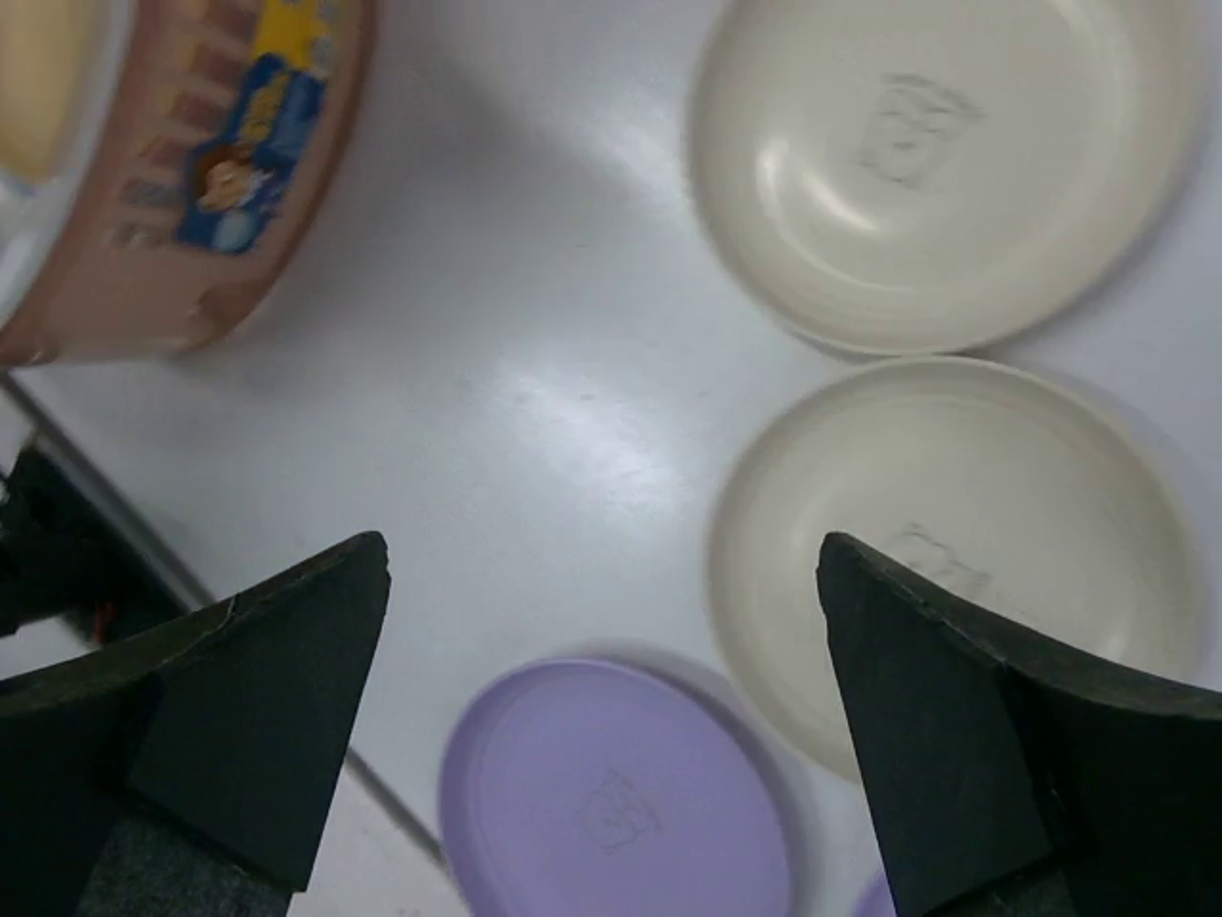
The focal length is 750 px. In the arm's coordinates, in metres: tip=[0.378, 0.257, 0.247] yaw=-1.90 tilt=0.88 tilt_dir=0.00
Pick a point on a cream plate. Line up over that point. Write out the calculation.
Cream plate: pixel (923, 172)
Where the gripper would land: (791, 469)
Error right in the picture ≈ 0.055 m
Error up in the picture ≈ 0.132 m
Picture right, in the arm's axes = (cos(yaw), sin(yaw)) = (cos(-1.90), sin(-1.90)) = (-0.323, -0.946)
Picture up, in the arm's axes = (-sin(yaw), cos(yaw)) = (0.946, -0.323)
Move = error right · picture right + error up · picture up = 0.055 · (-0.323, -0.946) + 0.132 · (0.946, -0.323) = (0.107, -0.095) m
Goal = tip + move = (0.378, 0.257) + (0.107, -0.095) = (0.485, 0.162) m
Length of the move = √(0.107² + (-0.095)²) = 0.143 m
Lined up to begin with (within 0.02 m)? 0.143 ≥ 0.02, so no
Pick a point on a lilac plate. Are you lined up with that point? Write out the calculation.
Lilac plate: pixel (600, 797)
Where the gripper would land: (791, 469)
Error right in the picture ≈ -0.102 m
Error up in the picture ≈ -0.184 m
Picture right, in the arm's axes = (cos(yaw), sin(yaw)) = (cos(-1.90), sin(-1.90)) = (-0.323, -0.946)
Picture up, in the arm's axes = (-sin(yaw), cos(yaw)) = (0.946, -0.323)
Move = error right · picture right + error up · picture up = -0.102 · (-0.323, -0.946) + (-0.184) · (0.946, -0.323) = (-0.141, 0.156) m
Goal = tip + move = (0.378, 0.257) + (-0.141, 0.156) = (0.237, 0.413) m
Length of the move = √((-0.141)² + 0.156²) = 0.210 m
Lined up (within 0.02 m)? 0.210 ≥ 0.02, so no
